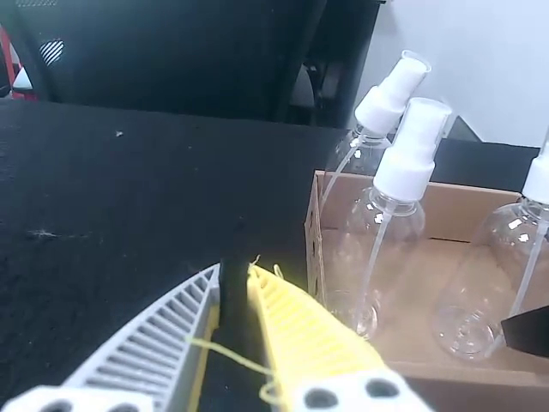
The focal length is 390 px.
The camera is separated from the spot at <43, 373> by 20.1 centimetres.
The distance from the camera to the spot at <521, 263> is 19.6 centimetres.
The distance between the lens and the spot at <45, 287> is 24.1 centimetres.
